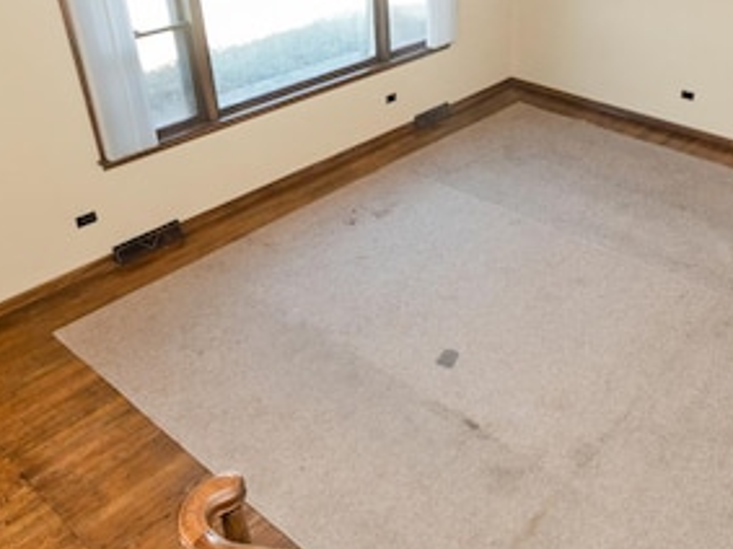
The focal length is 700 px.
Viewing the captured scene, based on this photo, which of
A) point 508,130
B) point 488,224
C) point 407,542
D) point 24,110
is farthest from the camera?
point 508,130

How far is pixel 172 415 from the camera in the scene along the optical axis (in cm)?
314

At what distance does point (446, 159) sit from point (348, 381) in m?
2.17

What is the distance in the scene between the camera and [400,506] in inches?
105

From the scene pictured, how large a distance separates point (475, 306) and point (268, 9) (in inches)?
89.1

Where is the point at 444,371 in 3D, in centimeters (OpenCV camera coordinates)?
(37, 42, 319)

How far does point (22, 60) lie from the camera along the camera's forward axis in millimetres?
3390

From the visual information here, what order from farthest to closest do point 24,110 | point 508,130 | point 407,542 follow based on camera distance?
point 508,130, point 24,110, point 407,542

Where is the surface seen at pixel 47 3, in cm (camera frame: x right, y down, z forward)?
(-144, -126, 334)

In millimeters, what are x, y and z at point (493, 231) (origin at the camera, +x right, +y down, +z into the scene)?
(762, -260, 4043)

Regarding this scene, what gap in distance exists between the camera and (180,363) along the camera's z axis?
3398mm

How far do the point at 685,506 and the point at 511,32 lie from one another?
4.31m

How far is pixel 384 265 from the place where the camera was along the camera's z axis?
12.7ft

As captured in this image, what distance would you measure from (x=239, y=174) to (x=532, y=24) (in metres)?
2.80

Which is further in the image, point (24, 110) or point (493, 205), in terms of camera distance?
point (493, 205)

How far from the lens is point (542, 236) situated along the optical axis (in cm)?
395

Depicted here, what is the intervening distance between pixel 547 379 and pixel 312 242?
5.43ft

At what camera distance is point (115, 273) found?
13.3 feet

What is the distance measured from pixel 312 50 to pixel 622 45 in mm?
2331

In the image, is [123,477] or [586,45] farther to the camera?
[586,45]

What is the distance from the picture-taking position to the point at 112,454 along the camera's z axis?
3.02 metres

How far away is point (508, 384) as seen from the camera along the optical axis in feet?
10.1

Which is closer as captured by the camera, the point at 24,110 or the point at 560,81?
the point at 24,110
